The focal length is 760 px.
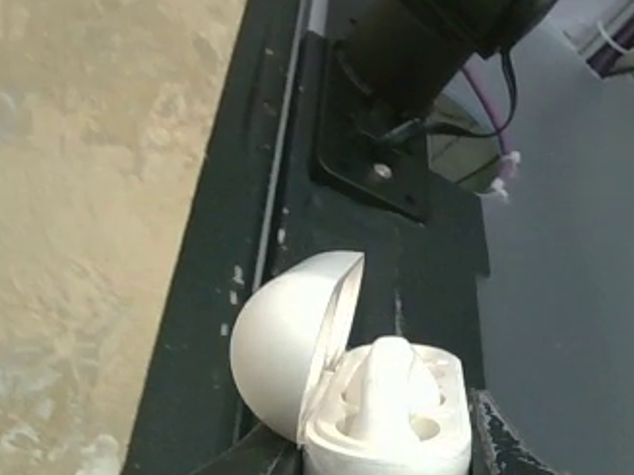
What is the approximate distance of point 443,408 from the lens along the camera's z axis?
4.31 inches

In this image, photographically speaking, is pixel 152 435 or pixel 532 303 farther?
pixel 532 303

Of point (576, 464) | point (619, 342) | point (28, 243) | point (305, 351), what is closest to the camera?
point (305, 351)

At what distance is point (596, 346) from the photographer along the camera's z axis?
0.421 meters

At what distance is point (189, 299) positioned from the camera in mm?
302

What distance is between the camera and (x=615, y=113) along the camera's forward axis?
2.210ft

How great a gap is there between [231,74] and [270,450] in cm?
32.6

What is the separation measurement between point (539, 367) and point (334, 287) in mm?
287

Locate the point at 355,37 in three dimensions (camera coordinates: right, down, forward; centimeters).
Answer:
(2.3, -11.2, 43.2)

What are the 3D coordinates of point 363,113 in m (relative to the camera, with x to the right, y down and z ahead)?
(0.027, -0.068, 0.425)

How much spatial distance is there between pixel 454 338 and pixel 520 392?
4.4cm

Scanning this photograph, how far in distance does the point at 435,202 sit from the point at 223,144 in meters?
0.122

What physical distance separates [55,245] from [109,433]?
2.90 inches

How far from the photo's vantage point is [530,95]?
586mm

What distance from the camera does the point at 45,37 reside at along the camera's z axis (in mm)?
349

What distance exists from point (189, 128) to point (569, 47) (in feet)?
1.553

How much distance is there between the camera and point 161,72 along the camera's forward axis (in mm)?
375

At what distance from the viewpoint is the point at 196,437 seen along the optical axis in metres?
0.266

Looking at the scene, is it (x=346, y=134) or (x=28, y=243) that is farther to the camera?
(x=346, y=134)

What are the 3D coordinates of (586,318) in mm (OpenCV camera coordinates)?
(161, 49, 434)

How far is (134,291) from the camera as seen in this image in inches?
11.44

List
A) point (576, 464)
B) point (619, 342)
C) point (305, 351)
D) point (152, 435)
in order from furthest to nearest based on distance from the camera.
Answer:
point (619, 342)
point (576, 464)
point (152, 435)
point (305, 351)

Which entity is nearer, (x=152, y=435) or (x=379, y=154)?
(x=152, y=435)
